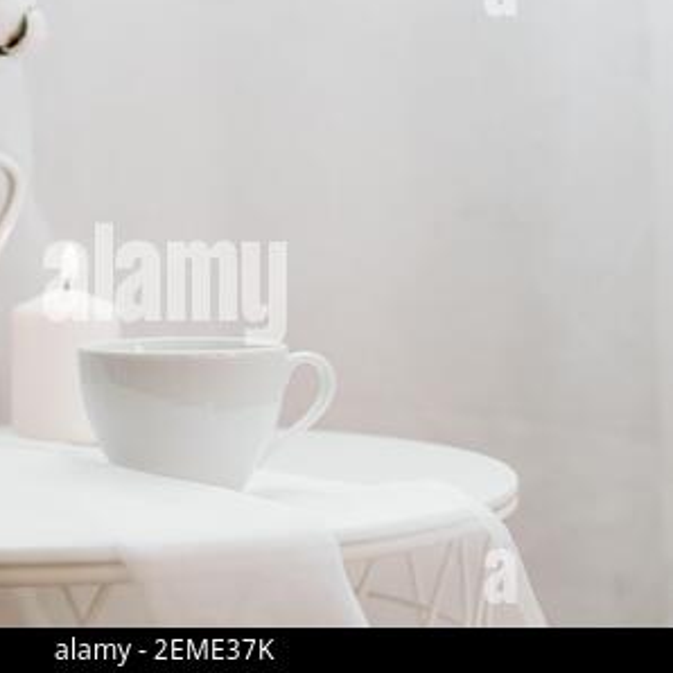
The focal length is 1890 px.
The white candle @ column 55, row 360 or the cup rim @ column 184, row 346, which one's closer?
the cup rim
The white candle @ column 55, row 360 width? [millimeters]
70 millimeters
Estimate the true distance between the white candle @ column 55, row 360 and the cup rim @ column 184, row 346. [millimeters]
190 millimeters
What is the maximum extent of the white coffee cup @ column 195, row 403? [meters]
0.132 meters
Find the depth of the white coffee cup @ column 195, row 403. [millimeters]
1014 millimeters
